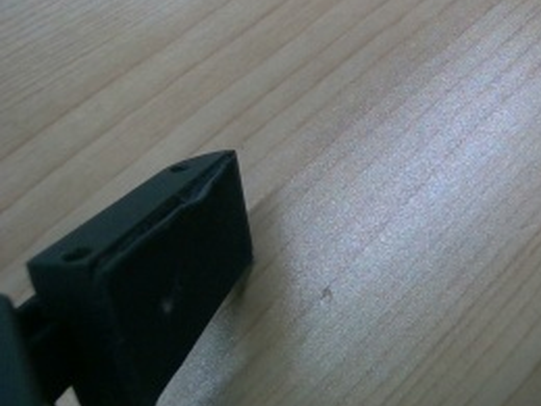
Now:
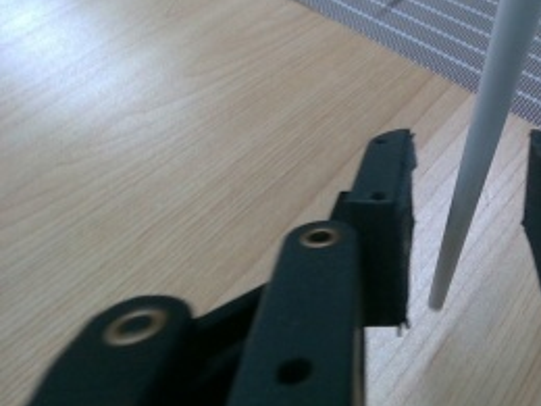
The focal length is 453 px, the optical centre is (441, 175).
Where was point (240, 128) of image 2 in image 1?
out of view
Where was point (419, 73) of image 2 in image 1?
out of view
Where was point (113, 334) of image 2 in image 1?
on the gripper
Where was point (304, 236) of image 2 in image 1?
on the gripper
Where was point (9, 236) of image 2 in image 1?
out of view
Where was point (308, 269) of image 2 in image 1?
on the gripper
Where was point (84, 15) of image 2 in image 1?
out of view
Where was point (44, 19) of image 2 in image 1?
out of view
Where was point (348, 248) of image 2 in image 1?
on the gripper
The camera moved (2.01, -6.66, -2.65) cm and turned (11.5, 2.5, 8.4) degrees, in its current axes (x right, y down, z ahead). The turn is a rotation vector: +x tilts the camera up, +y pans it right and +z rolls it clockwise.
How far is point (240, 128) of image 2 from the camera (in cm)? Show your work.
In image 1: out of view, so can't triangulate
Depth ≈ 20.1 cm
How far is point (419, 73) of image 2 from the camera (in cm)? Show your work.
In image 1: out of view, so can't triangulate
Depth ≈ 21.8 cm
